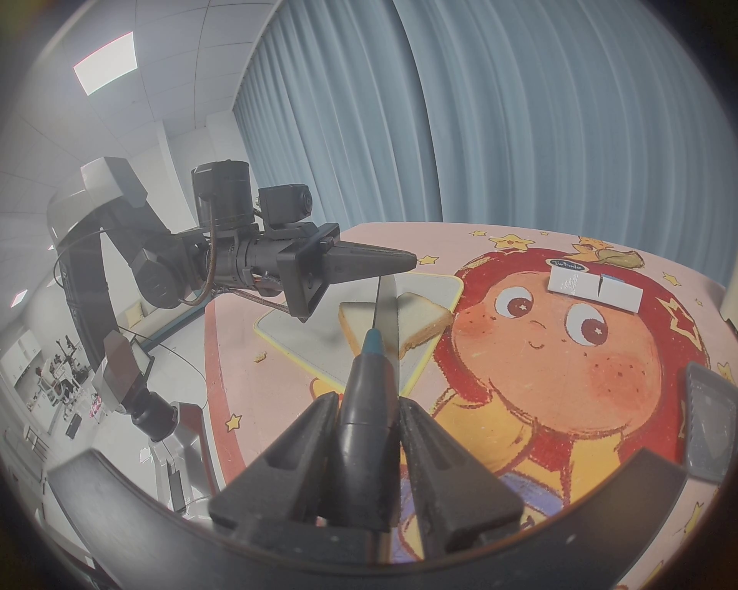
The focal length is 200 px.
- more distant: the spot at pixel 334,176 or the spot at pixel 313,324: The spot at pixel 334,176
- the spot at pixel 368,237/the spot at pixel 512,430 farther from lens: The spot at pixel 368,237
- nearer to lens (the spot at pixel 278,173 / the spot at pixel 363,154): The spot at pixel 363,154
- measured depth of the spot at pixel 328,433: 6.2 cm
